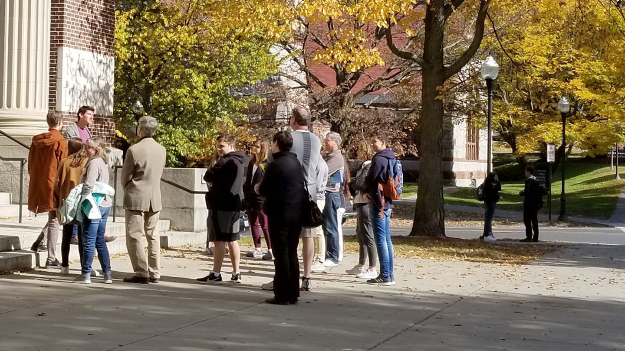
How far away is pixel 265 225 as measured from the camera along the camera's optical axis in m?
13.4

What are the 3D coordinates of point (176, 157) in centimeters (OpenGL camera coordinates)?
(-457, 59, -2897)

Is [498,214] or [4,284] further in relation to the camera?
[498,214]

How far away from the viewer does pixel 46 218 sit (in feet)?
45.8

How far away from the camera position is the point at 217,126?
89.8 ft

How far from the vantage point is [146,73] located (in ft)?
87.1

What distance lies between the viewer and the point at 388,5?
1580cm

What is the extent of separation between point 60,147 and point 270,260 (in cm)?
364

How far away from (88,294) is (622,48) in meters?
13.8

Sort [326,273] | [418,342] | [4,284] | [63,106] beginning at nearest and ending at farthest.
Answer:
1. [418,342]
2. [4,284]
3. [326,273]
4. [63,106]

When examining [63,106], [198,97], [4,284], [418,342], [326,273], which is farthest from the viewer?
[198,97]

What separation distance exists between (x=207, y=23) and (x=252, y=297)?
1825cm

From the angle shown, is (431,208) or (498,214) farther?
(498,214)

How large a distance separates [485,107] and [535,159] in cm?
2706

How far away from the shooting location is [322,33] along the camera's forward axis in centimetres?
3144

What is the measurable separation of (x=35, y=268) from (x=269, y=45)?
17.5m

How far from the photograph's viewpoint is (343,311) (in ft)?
28.4

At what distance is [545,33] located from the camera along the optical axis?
1141 inches

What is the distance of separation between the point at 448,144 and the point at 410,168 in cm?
282

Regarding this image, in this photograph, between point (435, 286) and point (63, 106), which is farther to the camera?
point (63, 106)

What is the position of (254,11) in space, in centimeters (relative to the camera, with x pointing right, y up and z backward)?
(-121, 345, -1802)

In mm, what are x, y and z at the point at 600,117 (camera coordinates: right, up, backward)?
(10533, 2138, -31516)

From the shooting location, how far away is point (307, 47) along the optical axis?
3341 cm
